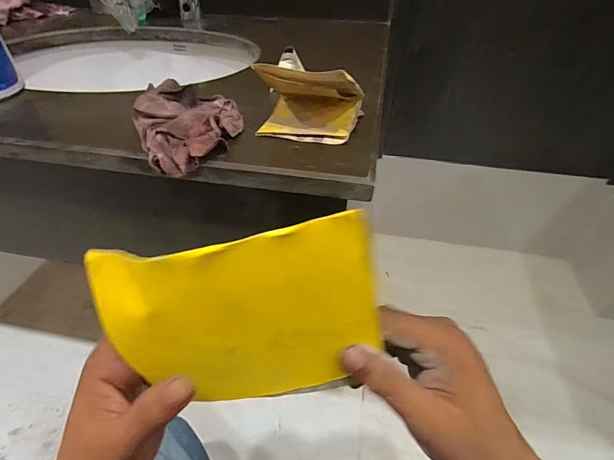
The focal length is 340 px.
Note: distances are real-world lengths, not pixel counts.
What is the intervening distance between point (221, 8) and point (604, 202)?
1.256m

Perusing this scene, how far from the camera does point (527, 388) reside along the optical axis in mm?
1034

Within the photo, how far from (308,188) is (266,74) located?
109 mm

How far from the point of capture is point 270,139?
1.058 feet

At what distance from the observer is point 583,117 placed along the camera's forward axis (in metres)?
1.098

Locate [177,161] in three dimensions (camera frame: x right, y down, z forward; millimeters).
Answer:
(-104, -55, 277)

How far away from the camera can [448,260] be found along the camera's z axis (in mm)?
1411

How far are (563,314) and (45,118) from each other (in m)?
1.593

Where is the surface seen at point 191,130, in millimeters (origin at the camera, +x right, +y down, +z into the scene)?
(-101, -87, 300)

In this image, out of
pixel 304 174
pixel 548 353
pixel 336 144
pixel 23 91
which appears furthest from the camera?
pixel 548 353

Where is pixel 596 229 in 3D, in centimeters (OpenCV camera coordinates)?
(93.9, -0.1, 111.5)

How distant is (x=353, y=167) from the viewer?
0.928 feet

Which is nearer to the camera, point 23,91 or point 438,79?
point 23,91

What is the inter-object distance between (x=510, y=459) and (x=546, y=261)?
4.436 ft

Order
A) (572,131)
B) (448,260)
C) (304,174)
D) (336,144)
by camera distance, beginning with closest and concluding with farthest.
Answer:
(304,174) → (336,144) → (572,131) → (448,260)

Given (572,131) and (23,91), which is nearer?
(23,91)

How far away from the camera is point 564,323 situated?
1.269m

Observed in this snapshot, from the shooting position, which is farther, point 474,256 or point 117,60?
point 474,256

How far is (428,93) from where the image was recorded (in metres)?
1.066

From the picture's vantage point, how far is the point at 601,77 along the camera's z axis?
3.338ft

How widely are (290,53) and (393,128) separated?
81.3 cm

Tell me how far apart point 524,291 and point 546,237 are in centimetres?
25.2

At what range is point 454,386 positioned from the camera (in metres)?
0.199
